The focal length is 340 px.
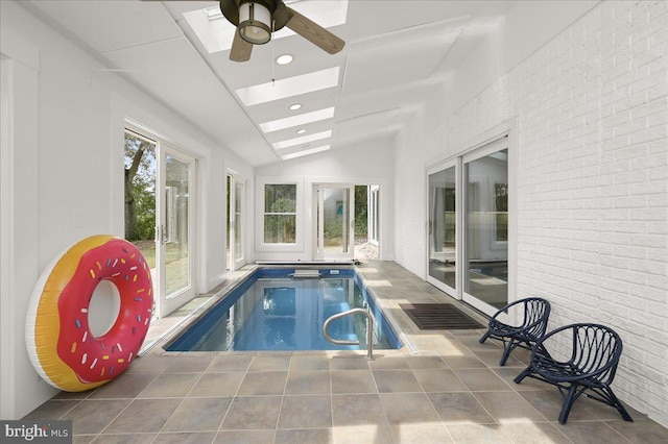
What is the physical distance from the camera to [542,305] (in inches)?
104

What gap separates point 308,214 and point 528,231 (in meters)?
5.29

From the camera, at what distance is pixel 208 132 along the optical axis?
455 centimetres

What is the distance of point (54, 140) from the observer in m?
2.04

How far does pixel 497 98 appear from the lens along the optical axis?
3221 mm

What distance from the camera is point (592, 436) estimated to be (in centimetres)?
167

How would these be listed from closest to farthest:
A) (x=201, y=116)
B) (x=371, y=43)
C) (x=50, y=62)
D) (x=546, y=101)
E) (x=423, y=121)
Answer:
(x=50, y=62), (x=546, y=101), (x=371, y=43), (x=201, y=116), (x=423, y=121)

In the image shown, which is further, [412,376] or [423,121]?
[423,121]

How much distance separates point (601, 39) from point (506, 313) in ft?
7.19

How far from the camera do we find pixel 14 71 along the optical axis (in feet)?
5.77

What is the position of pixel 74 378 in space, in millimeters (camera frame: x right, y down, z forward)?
(-1432, 867, 1883)

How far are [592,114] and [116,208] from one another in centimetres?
337

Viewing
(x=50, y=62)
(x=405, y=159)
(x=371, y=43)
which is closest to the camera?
(x=50, y=62)

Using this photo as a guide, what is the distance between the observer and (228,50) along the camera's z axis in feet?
8.60

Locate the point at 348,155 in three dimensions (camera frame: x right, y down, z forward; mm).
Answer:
(317, -1493, 7684)

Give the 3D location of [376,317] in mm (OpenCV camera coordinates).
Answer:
(514, 1160, 4145)

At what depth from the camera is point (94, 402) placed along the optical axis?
1.97 metres

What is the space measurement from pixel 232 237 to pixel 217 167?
5.69ft

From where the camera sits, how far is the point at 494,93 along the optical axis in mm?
3275

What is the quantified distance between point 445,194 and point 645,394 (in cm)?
318

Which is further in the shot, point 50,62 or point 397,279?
point 397,279

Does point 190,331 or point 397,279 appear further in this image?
point 397,279

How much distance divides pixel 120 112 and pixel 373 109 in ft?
11.5
